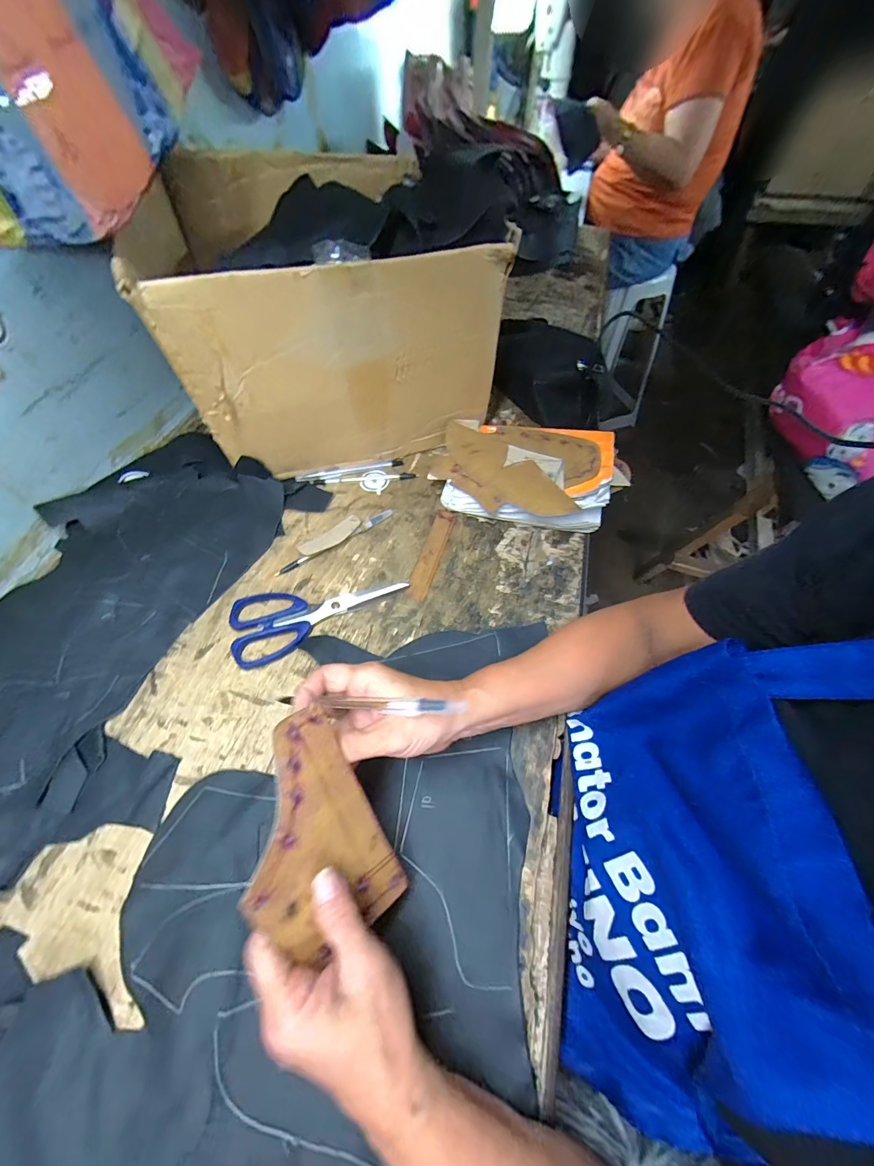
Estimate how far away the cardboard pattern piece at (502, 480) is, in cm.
47.5
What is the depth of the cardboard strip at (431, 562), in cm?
46.2
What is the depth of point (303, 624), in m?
0.413
